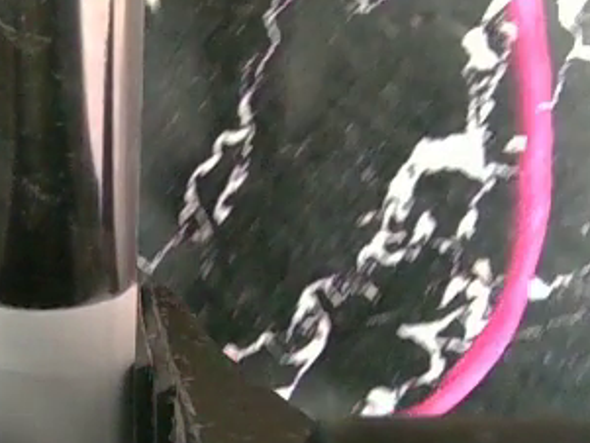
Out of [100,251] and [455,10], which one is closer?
[100,251]

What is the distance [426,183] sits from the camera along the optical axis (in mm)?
182

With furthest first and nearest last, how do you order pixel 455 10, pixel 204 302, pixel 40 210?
pixel 204 302
pixel 455 10
pixel 40 210

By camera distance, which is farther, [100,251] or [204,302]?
[204,302]

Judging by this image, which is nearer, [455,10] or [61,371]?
[61,371]

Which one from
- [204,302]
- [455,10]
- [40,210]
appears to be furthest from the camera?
[204,302]

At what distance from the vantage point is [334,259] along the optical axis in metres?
0.191

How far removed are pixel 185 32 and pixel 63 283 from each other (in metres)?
0.106

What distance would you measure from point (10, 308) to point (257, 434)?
0.034 m

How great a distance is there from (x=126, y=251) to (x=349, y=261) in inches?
3.78

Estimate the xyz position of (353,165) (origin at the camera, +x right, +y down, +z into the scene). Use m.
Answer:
(0.011, -0.012, 0.185)

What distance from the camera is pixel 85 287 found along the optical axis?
96 mm

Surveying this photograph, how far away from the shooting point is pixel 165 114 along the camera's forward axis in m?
0.194

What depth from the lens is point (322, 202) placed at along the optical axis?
0.189 m

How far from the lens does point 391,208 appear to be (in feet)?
0.608

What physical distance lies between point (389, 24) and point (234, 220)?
0.054 metres

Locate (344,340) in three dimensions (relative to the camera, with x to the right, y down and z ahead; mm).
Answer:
(10, 26, 194)

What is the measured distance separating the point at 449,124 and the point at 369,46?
0.022m

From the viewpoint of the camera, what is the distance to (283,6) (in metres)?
0.182

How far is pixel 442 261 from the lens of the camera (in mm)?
185

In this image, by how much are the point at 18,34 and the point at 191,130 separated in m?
0.113

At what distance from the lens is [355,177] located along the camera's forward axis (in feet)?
0.609

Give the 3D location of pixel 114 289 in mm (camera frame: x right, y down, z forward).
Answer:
(-21, 8, 99)
